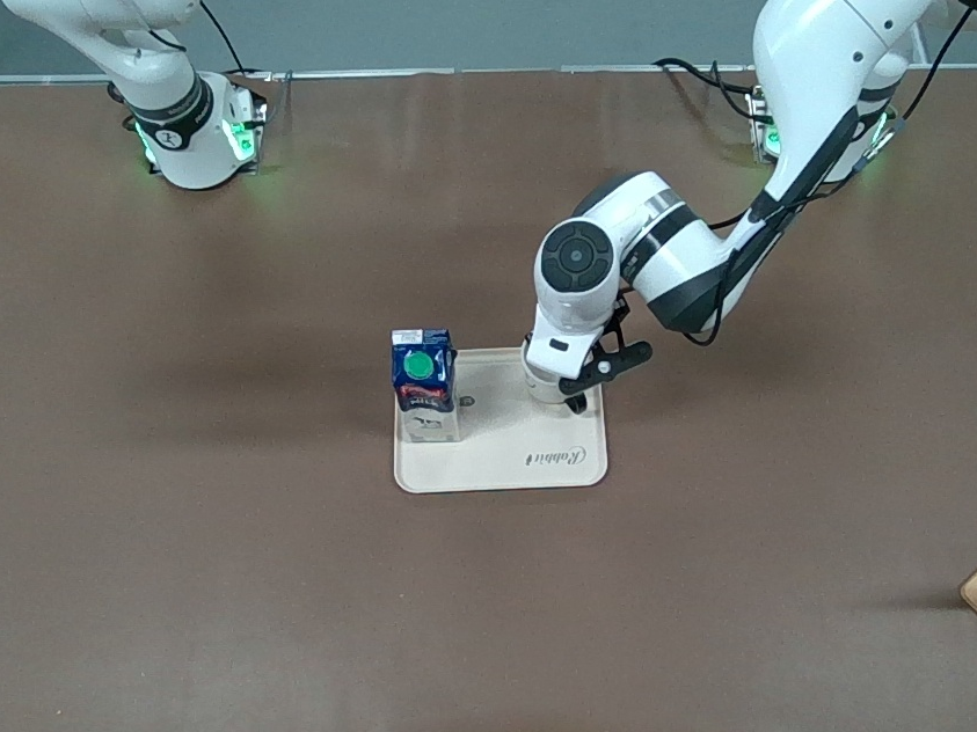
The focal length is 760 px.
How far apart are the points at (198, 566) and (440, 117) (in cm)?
83.2
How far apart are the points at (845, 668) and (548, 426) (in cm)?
50.9
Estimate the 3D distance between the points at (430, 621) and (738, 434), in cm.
51.2
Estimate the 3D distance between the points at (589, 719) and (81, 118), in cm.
129.9
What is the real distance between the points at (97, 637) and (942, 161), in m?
1.495
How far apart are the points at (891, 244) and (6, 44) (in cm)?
269.0
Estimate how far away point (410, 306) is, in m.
1.202
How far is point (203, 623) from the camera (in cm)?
103.6
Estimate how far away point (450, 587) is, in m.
1.048
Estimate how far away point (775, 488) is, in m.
1.078
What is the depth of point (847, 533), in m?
1.060
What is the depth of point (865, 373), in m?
1.145
